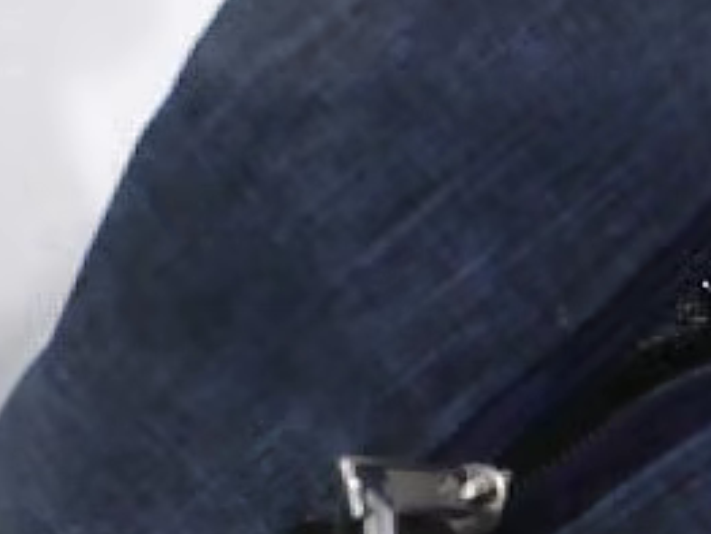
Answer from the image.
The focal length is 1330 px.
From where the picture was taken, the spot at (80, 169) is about 37 centimeters away.
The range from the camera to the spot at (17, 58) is 38 centimeters.
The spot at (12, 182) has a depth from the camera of 36 centimeters.
